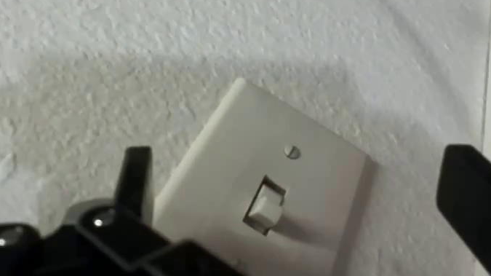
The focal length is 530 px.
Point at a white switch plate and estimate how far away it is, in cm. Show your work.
Position in the image: (237, 154)
Endpoints: (190, 148), (342, 240)
Size in the image = √((342 - 190)² + (240 - 148)²) = 178 px
True size ≈ 6.7 cm
Depth = focal length × true size / size in the image = 530 × 6.7 / 178 = 19.9 cm
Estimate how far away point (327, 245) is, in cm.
19.7
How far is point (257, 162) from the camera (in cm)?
21.0
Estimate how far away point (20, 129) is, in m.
0.19
